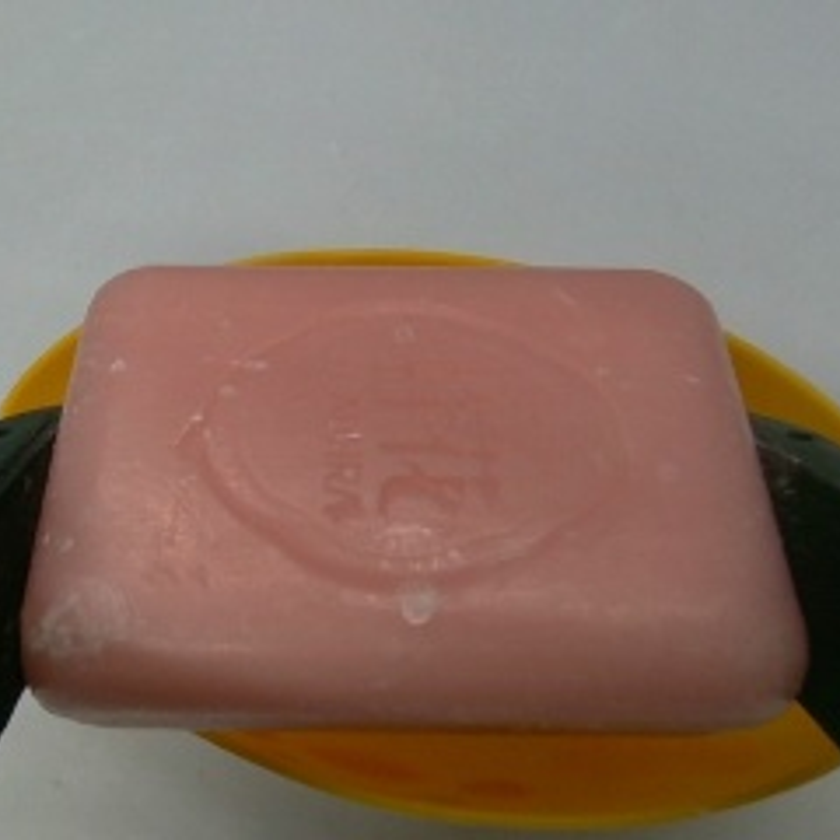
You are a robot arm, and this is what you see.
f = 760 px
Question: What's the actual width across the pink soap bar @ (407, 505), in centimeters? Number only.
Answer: 4.8

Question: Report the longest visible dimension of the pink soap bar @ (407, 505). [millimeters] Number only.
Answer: 71

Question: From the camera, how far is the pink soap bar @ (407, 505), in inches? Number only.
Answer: 2.8

